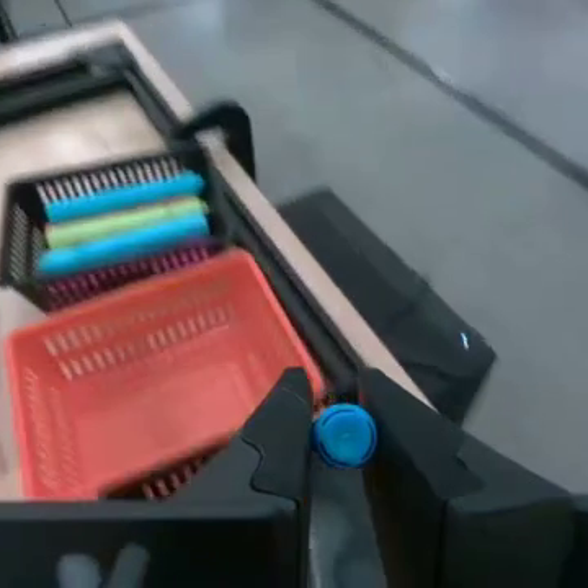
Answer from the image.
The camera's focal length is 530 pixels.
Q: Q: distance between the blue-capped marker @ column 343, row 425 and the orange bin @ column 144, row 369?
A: ~28.2 centimetres
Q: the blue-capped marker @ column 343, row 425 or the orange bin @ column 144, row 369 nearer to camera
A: the blue-capped marker
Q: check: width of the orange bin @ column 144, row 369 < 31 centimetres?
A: yes
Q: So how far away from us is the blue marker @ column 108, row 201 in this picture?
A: ~40.7 centimetres
